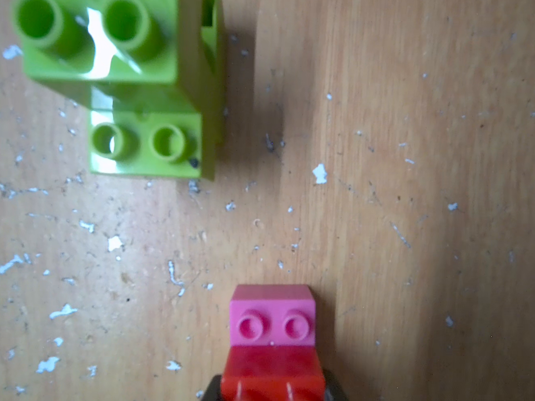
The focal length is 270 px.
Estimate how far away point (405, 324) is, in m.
0.12
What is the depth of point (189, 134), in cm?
7.4
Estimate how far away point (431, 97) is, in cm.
10.9
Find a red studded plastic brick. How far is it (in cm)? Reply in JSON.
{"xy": [273, 385], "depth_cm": 7.6}
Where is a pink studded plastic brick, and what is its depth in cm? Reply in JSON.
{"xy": [271, 311], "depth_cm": 9.5}
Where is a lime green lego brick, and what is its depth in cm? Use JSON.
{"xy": [163, 145], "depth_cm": 7.3}
